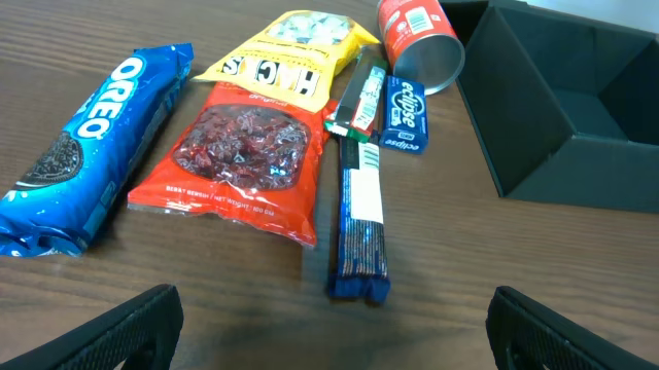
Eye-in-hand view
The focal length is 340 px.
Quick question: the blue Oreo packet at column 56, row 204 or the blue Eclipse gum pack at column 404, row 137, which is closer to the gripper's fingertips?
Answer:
blue Oreo packet
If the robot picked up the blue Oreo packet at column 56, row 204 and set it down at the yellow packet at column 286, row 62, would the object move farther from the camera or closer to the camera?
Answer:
farther
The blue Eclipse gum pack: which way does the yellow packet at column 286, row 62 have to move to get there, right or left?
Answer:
right
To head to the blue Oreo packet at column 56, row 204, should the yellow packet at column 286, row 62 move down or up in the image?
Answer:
down
